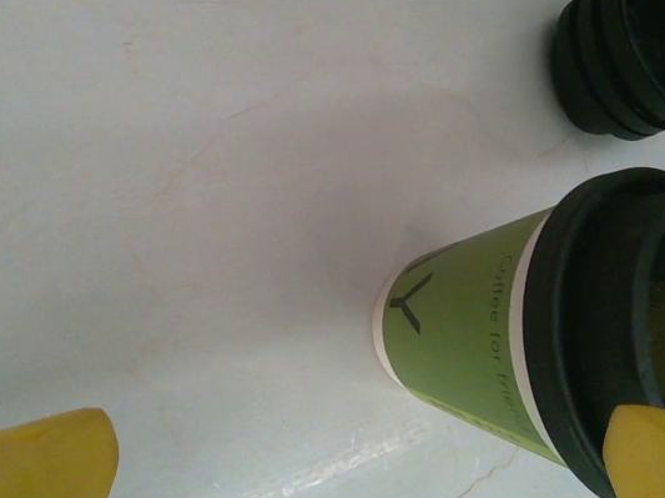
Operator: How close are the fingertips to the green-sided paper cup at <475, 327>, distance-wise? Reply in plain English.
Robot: roughly 0.051 m
